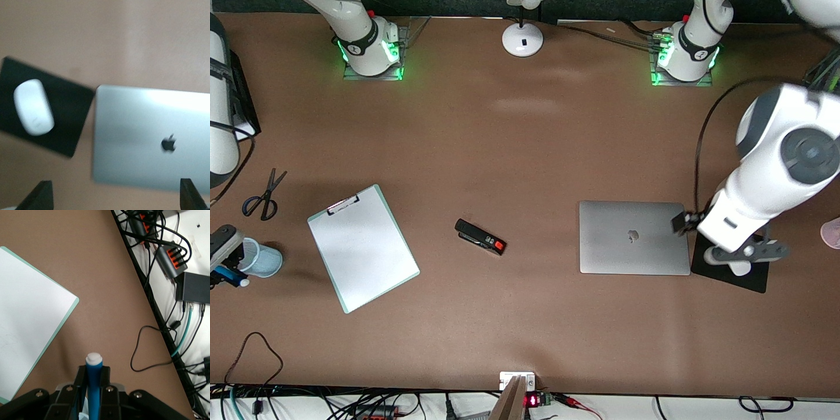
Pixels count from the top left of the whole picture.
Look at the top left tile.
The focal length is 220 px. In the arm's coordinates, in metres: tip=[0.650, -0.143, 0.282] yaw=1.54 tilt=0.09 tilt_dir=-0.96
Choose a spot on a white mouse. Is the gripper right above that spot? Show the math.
White mouse: at (33, 106)
Going straight down, the gripper lands at: (136, 113)
Offset right in the image ≈ -0.205 m
Offset up in the image ≈ 0.020 m
Image right, in the arm's axes = (cos(yaw), sin(yaw)) = (cos(1.54), sin(1.54)) = (0.031, 1.000)
Image up, in the arm's axes = (-sin(yaw), cos(yaw)) = (-1.000, 0.031)
Move = offset right · image right + offset up · image up = -0.205 · (0.031, 1.000) + 0.020 · (-1.000, 0.031) = (-0.026, -0.204) m
Target = tip + move = (0.650, -0.143) + (-0.026, -0.204) = (0.624, -0.347) m
Length of the move = √((-0.026)² + (-0.204)²) = 0.206 m
Lined up (within 0.02 m)? 0.206 ≥ 0.02, so no
